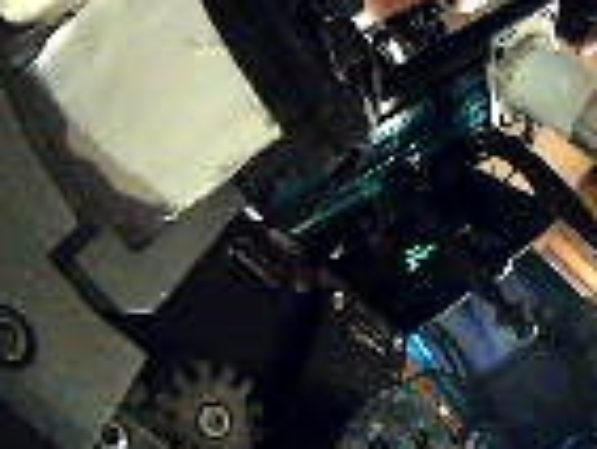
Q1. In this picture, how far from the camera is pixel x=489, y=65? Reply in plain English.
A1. 11.9 inches from the camera.

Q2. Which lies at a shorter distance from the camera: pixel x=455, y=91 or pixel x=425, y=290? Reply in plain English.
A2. That's pixel x=455, y=91.

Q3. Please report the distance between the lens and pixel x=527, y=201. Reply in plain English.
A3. I'd say 14.9 inches.

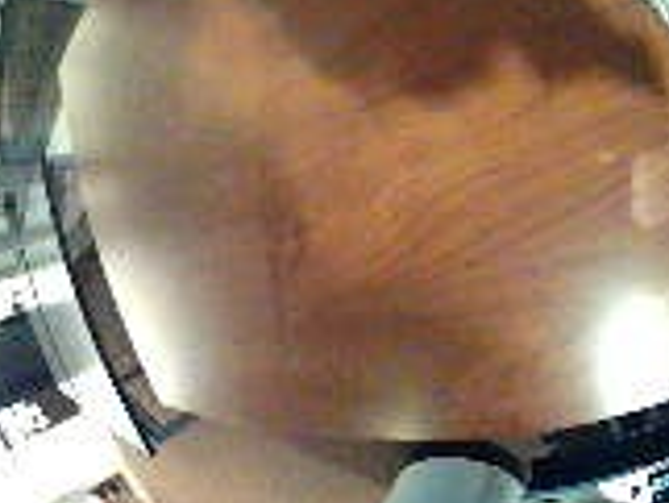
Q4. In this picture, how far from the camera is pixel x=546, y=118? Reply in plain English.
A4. 4.9 inches from the camera.

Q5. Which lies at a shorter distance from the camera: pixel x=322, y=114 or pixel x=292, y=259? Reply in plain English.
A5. That's pixel x=322, y=114.

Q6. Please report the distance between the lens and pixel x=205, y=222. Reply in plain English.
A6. I'd say 10.0 inches.

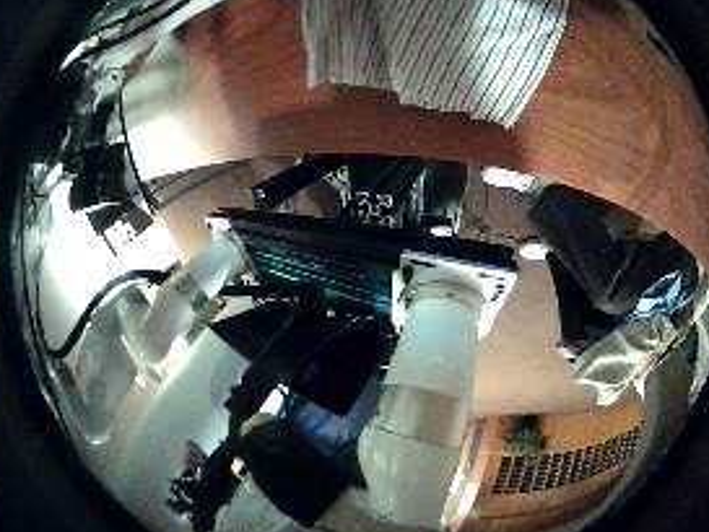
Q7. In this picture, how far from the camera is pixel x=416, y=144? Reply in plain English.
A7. 3.6 inches from the camera.

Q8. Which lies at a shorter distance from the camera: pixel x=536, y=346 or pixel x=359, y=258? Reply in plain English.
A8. That's pixel x=359, y=258.

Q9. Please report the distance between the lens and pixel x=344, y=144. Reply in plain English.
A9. I'd say 4.4 inches.

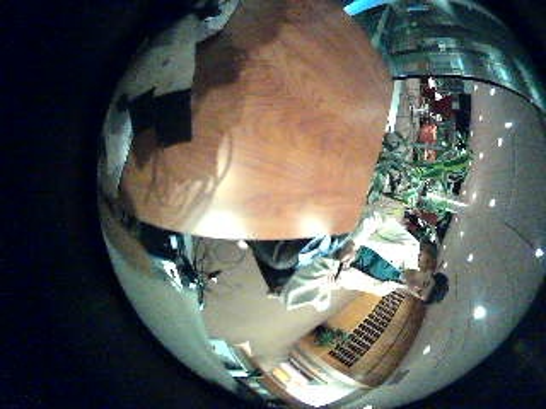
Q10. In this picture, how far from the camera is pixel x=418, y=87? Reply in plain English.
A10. 119.5 inches from the camera.

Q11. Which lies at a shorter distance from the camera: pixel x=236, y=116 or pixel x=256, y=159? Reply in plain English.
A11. That's pixel x=236, y=116.

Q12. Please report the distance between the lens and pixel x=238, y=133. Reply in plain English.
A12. I'd say 5.5 inches.

